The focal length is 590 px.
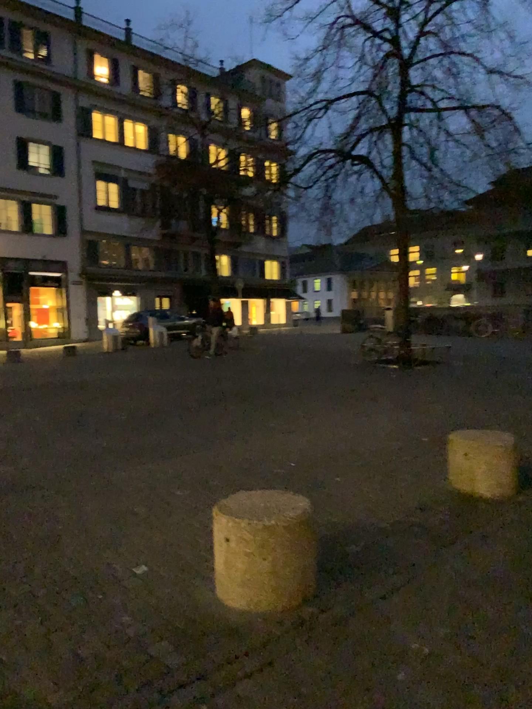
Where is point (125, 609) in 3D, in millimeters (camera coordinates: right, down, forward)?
(-626, 1174, 2627)

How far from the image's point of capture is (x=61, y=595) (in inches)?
109

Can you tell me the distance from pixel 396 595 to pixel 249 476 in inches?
79.1

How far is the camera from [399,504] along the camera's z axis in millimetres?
4023

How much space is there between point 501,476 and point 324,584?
6.66 ft

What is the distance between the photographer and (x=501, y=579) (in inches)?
115

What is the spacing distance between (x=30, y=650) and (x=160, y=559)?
922mm

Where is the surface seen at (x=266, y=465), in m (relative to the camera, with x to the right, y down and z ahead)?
(0.01, 0.99, 4.89)

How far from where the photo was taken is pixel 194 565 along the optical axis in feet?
10.1

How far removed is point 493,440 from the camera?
435 cm

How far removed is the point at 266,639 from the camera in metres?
2.38

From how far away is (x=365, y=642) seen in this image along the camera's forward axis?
2354mm

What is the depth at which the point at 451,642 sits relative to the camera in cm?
235

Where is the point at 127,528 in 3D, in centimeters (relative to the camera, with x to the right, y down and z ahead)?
(-84, 112, 360)

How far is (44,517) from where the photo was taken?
3801 millimetres
